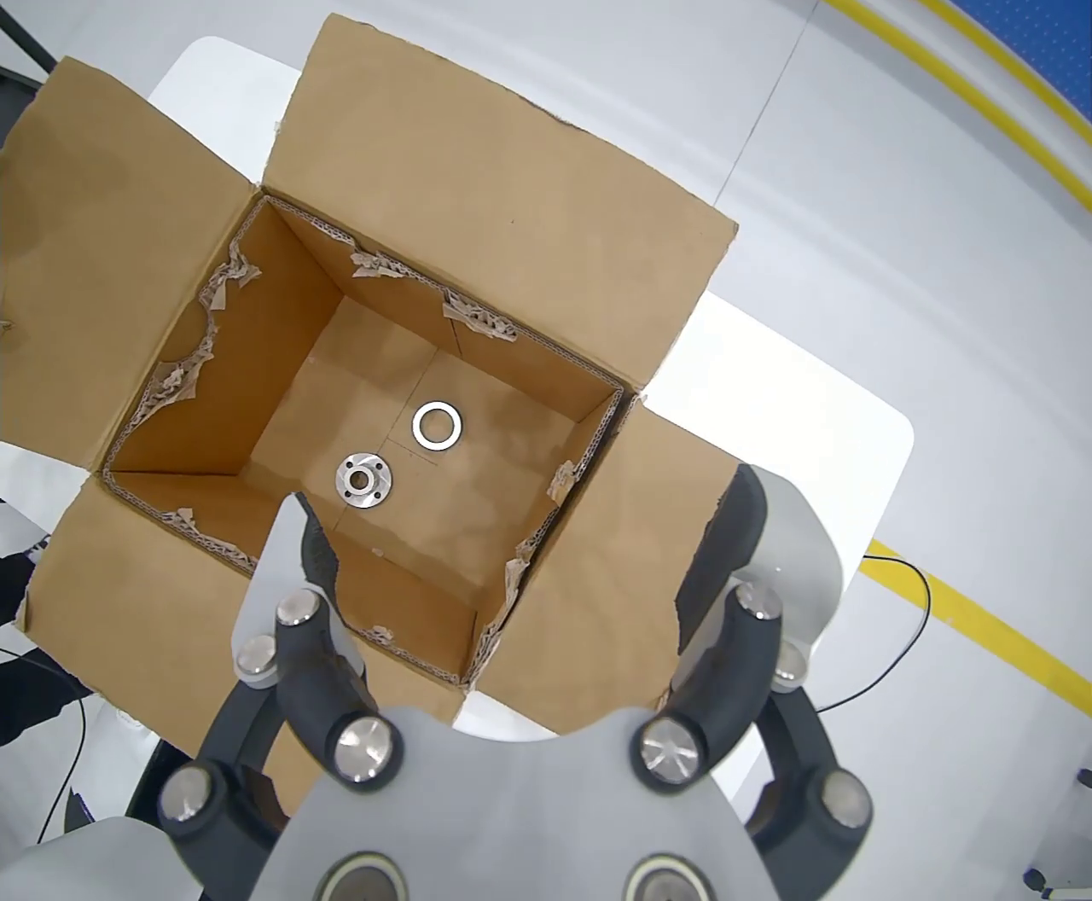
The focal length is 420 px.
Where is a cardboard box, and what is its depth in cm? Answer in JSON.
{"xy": [206, 339], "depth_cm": 30.5}
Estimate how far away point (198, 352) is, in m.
0.303
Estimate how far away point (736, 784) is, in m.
0.439
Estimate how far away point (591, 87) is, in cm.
115.6
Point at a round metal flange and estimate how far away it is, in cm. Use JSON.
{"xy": [362, 479], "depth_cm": 43.0}
